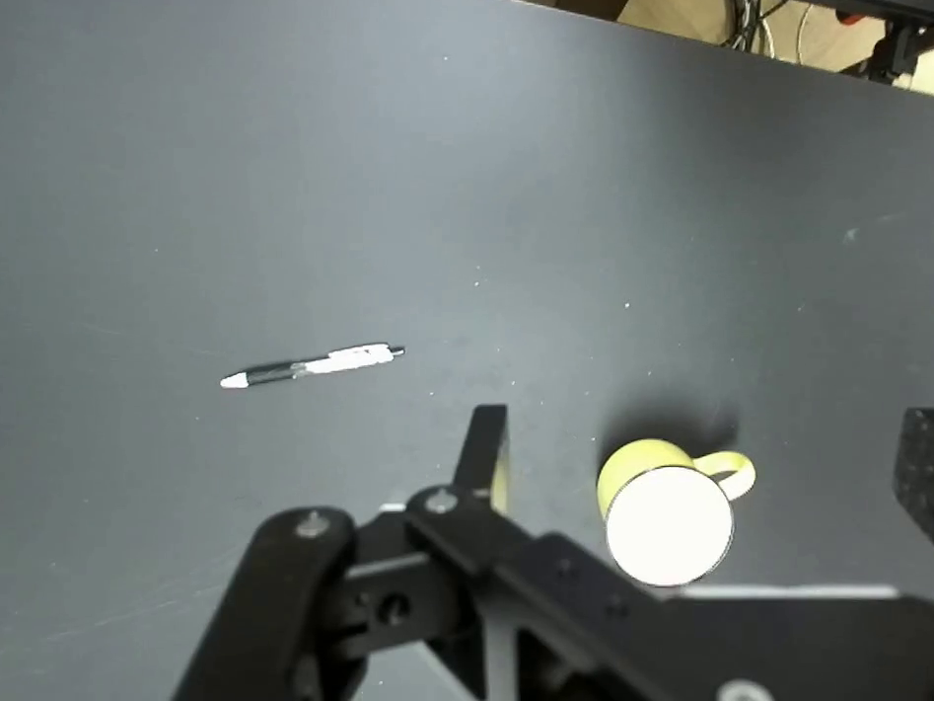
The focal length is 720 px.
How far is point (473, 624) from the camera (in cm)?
10.6
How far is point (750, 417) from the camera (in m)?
0.615
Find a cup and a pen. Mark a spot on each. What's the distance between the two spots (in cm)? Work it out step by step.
Cup: pixel (662, 495), depth ≈ 52.5 cm
Pen: pixel (373, 353), depth ≈ 57.3 cm
Difference in the image plane ≈ 24.5 cm
Depth difference = 57.3 − 52.5 = 4.8 cm
Total distance = √(difference in the image plane² + depth difference²) = √(24.5² + 4.8²) = 25.0 cm
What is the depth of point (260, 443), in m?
0.580
